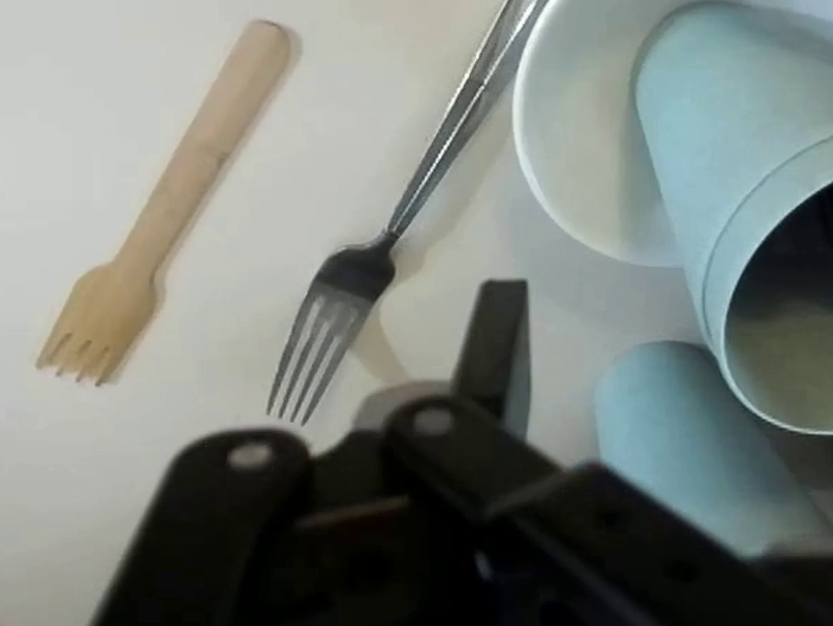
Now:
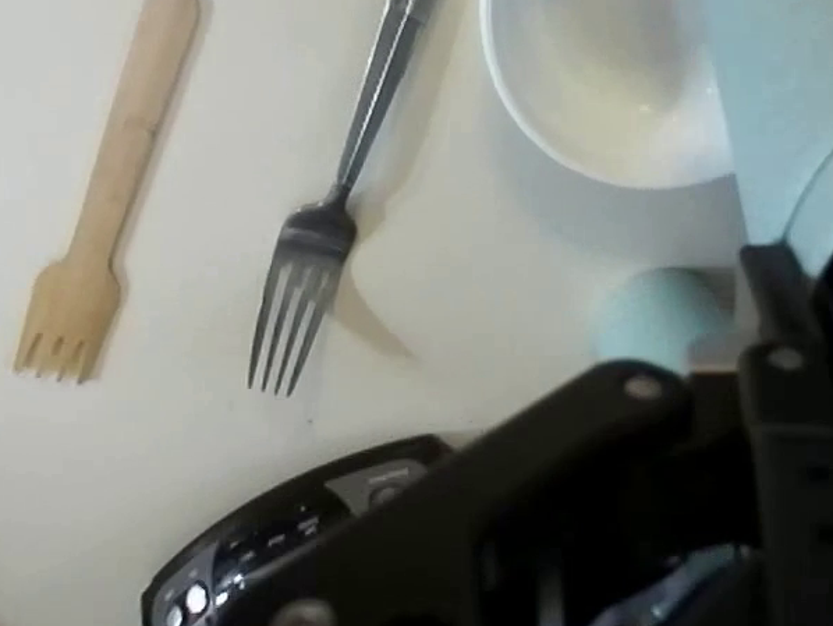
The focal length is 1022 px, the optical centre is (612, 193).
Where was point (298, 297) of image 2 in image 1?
[326, 331]
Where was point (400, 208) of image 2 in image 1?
[438, 258]
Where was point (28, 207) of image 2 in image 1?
[84, 213]
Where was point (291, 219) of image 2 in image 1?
[334, 257]
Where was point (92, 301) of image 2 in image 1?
[126, 309]
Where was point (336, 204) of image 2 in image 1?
[380, 248]
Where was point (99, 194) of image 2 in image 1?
[156, 210]
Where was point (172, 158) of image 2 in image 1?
[233, 185]
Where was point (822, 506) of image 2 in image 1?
on the gripper
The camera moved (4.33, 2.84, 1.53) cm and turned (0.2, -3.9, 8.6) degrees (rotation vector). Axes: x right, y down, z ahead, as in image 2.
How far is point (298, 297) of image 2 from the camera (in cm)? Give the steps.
In image 1: (326, 331)
Lens distortion: small
Without the rotation = (326, 331) rotated by (-0.2, 3.9, -8.6) degrees = (423, 368)
Parallax in x = 423 − 298 = 125 px
Pixels from centre = 423 − 612 = -189 px
Depth = (focal length × move right − pixels from centre × move ahead) ÷ parallax = (1022 × 4.33 − (-189) × 1.53) ÷ 125 = (4425.26 − (-289.17)) ÷ 125 = 4714.43 ÷ 125 = 37.7 cm
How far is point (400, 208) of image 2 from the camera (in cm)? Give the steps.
In image 1: (438, 258)
Lens distortion: small
Without the rotation = (438, 258) rotated by (-0.2, 3.9, -8.6) degrees = (520, 281)
Parallax in x = 520 − 400 = 120 px
Pixels from centre = 520 − 612 = -92 px
Depth = (focal length × move right − pixels from centre × move ahead) ÷ parallax = (1022 × 4.33 − (-92) × 1.53) ÷ 120 = (4425.26 − (-140.76)) ÷ 120 = 4566.02 ÷ 120 = 38.1 cm
